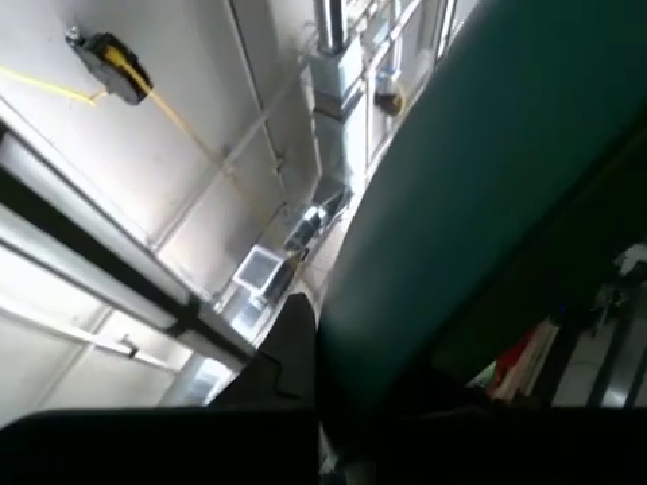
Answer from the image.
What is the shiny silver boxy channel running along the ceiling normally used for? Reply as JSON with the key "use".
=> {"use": "carrying air for ventilation"}
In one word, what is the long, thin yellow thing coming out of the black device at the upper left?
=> Cord
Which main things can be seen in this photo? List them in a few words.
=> Cord reel, metal duct, pipes, curved teal object
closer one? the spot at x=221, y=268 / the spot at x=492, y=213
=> The spot at x=492, y=213.
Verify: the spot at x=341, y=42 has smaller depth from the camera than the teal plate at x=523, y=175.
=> No.
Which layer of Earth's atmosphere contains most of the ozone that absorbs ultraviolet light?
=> Most of that ozone is in the stratosphere.
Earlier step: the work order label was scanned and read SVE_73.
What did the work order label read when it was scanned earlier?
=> The work order label read SVE_73.
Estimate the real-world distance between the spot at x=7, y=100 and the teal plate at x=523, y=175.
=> 2.12 m.
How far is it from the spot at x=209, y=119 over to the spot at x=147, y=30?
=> 0.76 m.
